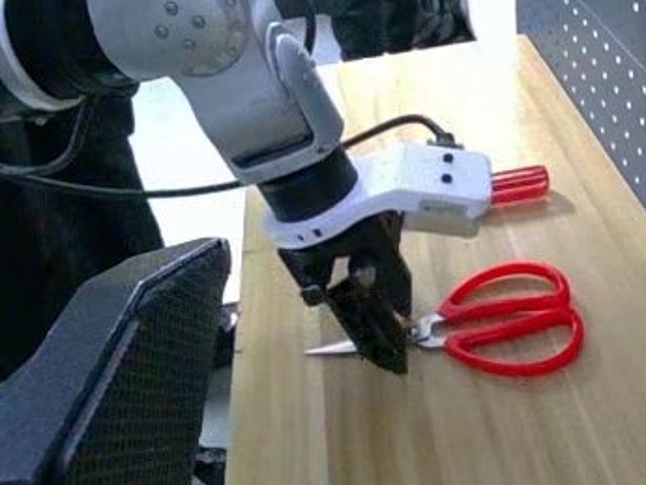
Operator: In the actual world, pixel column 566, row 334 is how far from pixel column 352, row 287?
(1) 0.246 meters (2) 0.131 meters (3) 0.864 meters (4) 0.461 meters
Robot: (2) 0.131 meters
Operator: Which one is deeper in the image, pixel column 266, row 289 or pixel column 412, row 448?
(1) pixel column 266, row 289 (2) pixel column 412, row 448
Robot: (1) pixel column 266, row 289
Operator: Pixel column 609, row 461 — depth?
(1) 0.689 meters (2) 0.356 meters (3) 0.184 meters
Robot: (2) 0.356 meters
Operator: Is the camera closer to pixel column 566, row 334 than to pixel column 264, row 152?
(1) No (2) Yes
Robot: (1) No
